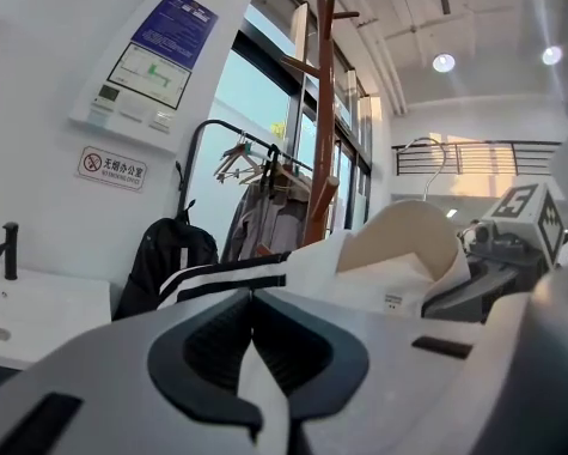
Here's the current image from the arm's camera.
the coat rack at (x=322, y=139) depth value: 11.5 in
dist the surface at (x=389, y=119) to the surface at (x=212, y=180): 219.8 in
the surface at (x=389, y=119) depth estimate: 171.8 in
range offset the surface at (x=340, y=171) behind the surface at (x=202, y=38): 77.6 in
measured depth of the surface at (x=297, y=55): 64.7 in
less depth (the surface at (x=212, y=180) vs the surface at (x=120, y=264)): the surface at (x=120, y=264)
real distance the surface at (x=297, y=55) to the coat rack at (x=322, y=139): 92.2 in
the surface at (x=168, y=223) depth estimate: 21.6 in
